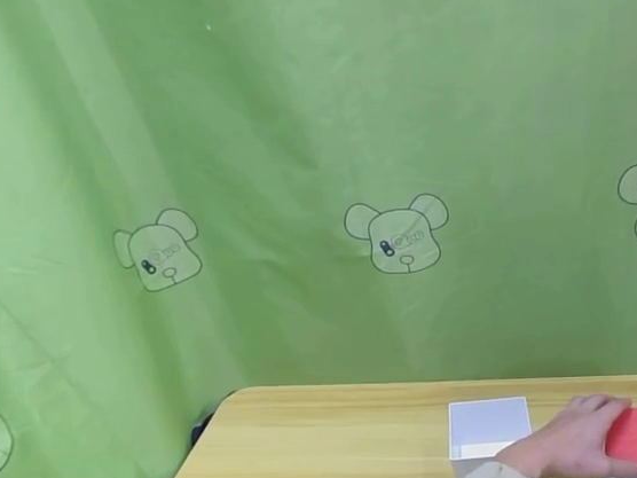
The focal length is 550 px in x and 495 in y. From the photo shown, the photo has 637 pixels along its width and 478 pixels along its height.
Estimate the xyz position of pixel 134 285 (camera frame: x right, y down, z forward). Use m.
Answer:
(-0.219, 0.066, 0.731)

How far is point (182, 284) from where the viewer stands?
790 millimetres

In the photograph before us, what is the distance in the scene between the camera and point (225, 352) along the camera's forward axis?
2.817 feet

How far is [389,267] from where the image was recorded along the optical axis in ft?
2.281

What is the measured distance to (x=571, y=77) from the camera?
0.535 meters

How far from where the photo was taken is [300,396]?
2.781ft

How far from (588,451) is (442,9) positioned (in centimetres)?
48.3

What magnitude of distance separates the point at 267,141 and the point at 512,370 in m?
0.477

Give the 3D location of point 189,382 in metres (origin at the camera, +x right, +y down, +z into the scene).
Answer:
(-0.182, 0.231, 0.830)

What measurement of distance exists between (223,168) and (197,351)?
314mm

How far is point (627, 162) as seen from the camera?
0.557m

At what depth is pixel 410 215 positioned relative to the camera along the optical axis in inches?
25.96

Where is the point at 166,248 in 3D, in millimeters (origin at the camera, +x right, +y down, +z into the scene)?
(-190, 16, 768)

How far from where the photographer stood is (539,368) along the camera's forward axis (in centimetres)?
73.1

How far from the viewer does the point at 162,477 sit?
2.477 feet
